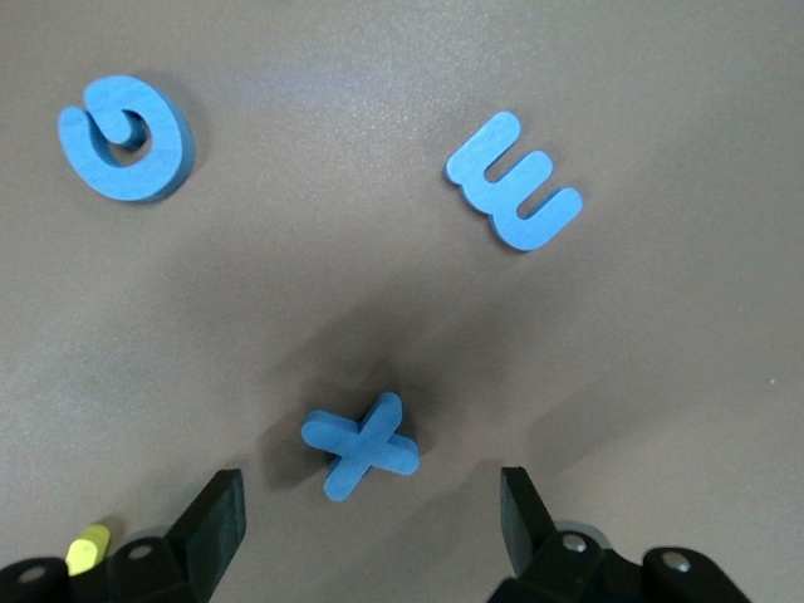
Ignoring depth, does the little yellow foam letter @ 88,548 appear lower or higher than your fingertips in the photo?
lower
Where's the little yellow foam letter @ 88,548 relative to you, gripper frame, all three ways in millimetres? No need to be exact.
89 millimetres left, 16 millimetres down, 12 millimetres back
